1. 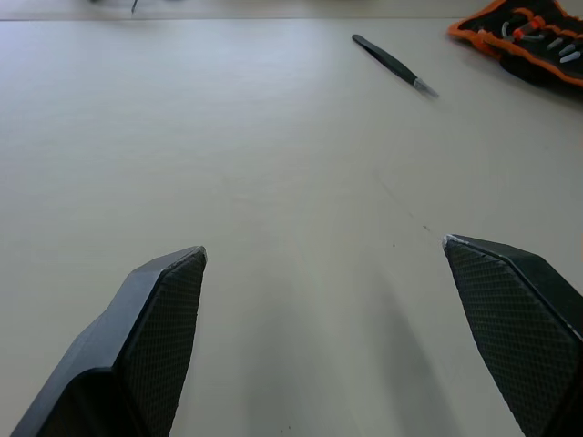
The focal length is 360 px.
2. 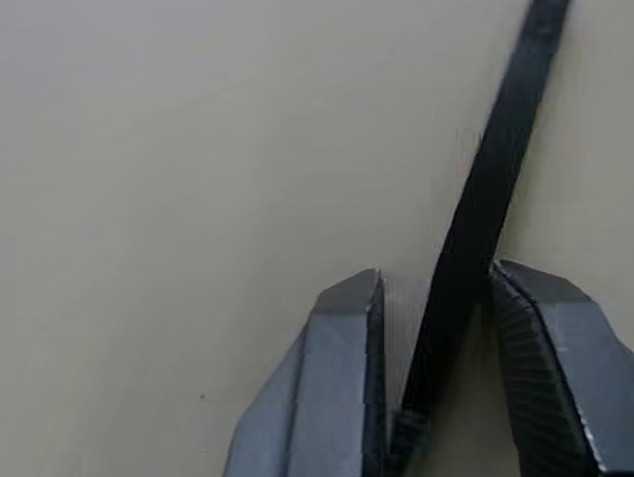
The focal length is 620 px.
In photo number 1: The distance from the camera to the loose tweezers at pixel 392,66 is 29.2 cm.
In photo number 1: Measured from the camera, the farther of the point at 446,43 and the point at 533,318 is the point at 446,43.
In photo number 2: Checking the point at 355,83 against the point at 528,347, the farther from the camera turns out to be the point at 355,83.
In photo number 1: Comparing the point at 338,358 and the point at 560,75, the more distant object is the point at 560,75.
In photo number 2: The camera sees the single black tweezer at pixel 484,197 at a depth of 11.5 cm.
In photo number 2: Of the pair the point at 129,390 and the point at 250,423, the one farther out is the point at 129,390.
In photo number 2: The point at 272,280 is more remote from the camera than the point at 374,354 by 4.6 cm.
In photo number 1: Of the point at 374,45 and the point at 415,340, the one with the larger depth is the point at 374,45.
